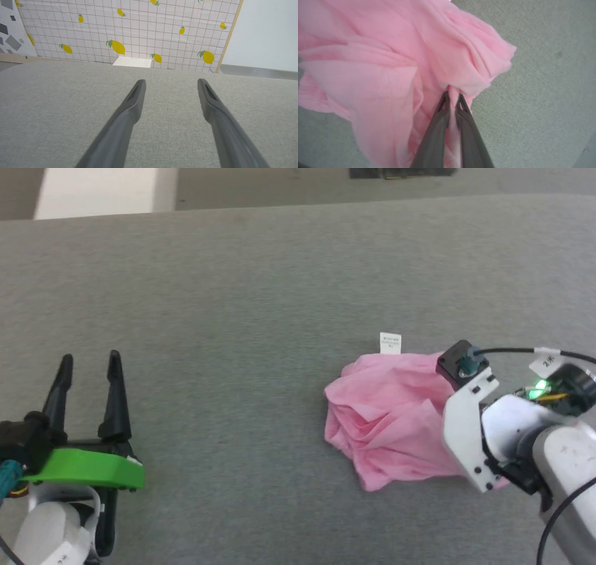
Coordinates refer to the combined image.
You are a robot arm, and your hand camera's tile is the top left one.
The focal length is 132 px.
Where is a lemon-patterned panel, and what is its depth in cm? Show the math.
Pixel: (128, 22)
Edges: (22, 22), (230, 27)
Size in pixels = sqrt((230 - 22)^2 + (27 - 22)^2) = 208 px
True size ≈ 114.0 cm
Depth = focal length * true size / size in pixels = 132 * 114.0 / 208 = 72.3 cm
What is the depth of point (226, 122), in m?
0.070
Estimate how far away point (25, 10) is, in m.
0.652
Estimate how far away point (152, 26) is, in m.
0.706
